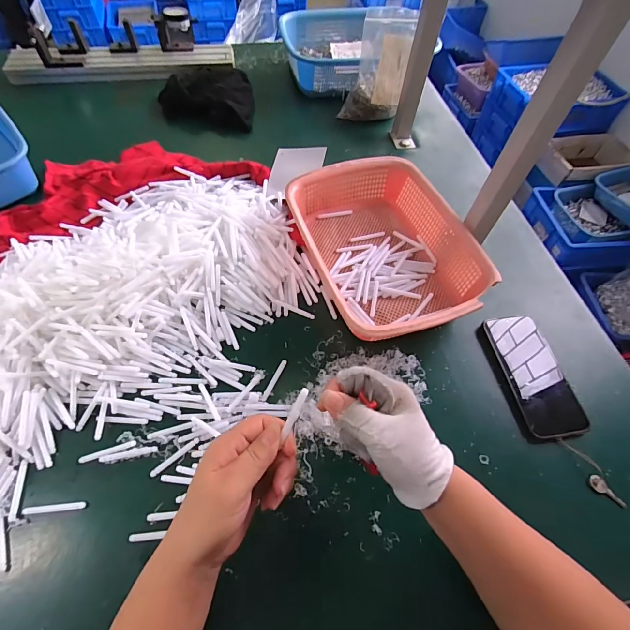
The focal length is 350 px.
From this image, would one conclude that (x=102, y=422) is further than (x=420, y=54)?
No

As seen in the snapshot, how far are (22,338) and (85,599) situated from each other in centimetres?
28.5

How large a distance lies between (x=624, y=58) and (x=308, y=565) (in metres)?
1.784

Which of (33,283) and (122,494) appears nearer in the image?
(122,494)

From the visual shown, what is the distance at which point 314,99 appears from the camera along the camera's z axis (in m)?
0.789

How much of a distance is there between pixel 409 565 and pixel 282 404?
0.679 ft

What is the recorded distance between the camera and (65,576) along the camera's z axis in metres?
0.331

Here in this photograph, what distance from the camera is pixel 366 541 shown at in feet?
1.174

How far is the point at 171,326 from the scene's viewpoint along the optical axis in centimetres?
46.1

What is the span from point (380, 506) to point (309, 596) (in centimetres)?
10.5

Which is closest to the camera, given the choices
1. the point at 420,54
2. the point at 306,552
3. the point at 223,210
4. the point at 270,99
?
the point at 306,552

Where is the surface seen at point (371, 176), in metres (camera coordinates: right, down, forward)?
(0.091, -0.224, 0.570)

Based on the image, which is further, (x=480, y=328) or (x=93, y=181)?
(x=93, y=181)

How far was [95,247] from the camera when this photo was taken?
0.483 metres

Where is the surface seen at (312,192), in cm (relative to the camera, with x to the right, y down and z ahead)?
(-0.4, -19.1, 55.0)

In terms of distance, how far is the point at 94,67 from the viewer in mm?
769

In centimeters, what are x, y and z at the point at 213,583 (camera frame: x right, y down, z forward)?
(-8.3, 22.0, 28.9)

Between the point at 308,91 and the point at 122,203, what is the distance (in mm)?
473

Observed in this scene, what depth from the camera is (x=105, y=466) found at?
38.1 cm

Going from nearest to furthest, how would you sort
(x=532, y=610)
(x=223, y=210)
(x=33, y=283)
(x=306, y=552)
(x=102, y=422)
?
(x=532, y=610) < (x=306, y=552) < (x=102, y=422) < (x=33, y=283) < (x=223, y=210)

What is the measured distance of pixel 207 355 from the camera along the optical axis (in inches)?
17.81

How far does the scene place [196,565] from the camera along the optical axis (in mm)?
259

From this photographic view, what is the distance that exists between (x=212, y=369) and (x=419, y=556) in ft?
0.997
